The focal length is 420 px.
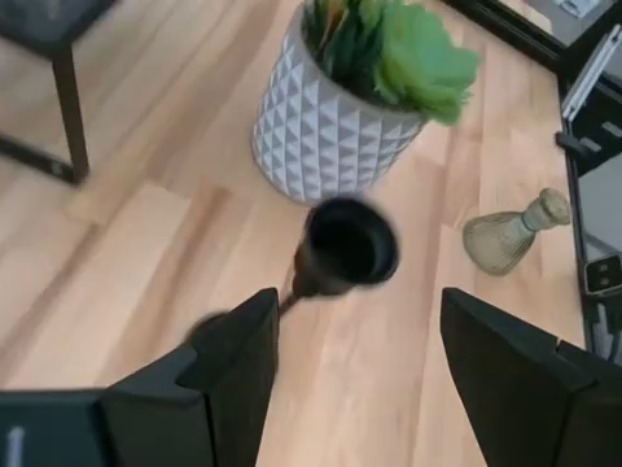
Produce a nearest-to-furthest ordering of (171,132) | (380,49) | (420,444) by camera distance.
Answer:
1. (380,49)
2. (420,444)
3. (171,132)

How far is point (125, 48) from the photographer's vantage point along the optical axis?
15.24 inches

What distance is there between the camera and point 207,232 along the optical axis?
33.6cm

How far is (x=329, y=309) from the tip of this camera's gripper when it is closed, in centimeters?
24.2

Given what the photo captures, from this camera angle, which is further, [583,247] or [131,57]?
[583,247]

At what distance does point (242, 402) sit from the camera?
2.92 inches

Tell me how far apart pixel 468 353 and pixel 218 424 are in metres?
0.054

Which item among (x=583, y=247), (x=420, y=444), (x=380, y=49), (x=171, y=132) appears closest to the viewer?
(x=380, y=49)

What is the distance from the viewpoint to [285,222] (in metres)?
0.369

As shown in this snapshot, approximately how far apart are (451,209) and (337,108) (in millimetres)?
228

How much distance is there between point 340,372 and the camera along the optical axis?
0.325 metres

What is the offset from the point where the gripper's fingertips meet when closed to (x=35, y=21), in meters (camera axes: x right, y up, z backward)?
(-0.144, 0.121, -0.093)

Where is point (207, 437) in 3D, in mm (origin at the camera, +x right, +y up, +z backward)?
(-14, -28, -58)

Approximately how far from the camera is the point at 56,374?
0.844ft

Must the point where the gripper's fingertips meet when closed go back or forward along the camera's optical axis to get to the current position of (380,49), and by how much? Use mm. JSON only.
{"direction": "forward", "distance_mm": 159}

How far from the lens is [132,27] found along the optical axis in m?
0.402

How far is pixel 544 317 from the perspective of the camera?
43.9 centimetres

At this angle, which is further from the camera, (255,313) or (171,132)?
(171,132)

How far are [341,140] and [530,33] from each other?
0.600 metres

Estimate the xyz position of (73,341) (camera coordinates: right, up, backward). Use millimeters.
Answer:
(-150, -69, -268)

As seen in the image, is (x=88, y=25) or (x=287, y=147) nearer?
(x=88, y=25)

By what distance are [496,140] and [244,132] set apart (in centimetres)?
34.9

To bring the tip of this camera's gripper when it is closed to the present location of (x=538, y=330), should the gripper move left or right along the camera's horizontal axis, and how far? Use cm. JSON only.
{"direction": "right", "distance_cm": 2.9}

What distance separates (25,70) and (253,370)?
14.62 inches

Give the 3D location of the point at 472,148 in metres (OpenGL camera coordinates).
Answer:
(0.204, 0.107, -0.524)

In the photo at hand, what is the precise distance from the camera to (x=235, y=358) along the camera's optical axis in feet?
0.228

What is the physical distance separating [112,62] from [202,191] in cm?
14.6
